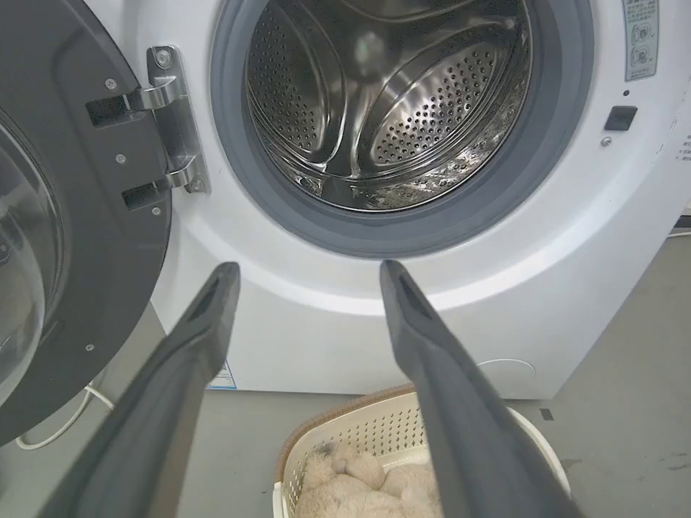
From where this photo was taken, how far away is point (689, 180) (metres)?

0.341 m.

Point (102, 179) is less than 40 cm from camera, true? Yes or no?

Yes.

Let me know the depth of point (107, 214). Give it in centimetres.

28.1 cm.

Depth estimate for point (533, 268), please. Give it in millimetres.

418 mm.

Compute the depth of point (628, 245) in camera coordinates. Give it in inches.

15.3 in.

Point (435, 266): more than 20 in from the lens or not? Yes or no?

No.

